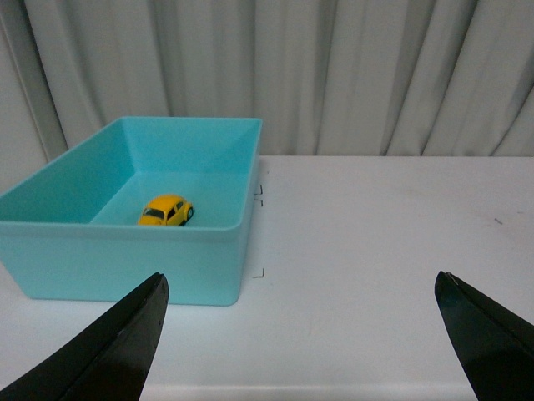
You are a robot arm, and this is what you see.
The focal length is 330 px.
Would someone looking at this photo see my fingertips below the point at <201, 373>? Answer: no
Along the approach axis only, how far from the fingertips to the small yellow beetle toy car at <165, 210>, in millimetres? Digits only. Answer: 273
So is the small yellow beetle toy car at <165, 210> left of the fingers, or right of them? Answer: left
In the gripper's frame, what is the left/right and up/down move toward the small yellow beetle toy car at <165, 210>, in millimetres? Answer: left 132; down 139
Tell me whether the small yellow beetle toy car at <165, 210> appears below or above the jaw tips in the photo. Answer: above
